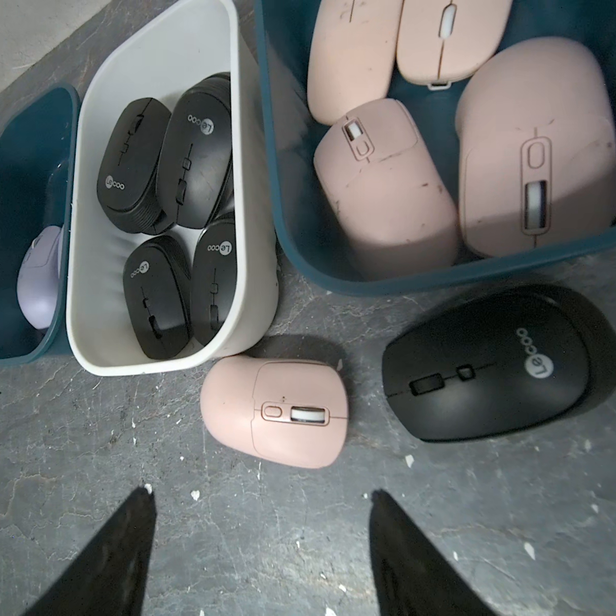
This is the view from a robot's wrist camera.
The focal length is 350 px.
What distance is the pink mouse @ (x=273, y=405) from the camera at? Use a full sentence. Measured from the camera, the pink mouse @ (x=273, y=405) is 7.9 inches away.
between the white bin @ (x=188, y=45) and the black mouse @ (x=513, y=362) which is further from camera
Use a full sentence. Given the white bin @ (x=188, y=45) and the black mouse @ (x=513, y=362), the farther one from the lens is the white bin.
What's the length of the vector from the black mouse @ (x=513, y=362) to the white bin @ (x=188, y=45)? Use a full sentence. The real-world distance between the black mouse @ (x=513, y=362) and the white bin @ (x=188, y=45) is approximately 11.7 inches.
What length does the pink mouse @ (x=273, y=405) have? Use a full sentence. The longest visible dimension of the pink mouse @ (x=273, y=405) is 3.8 inches.
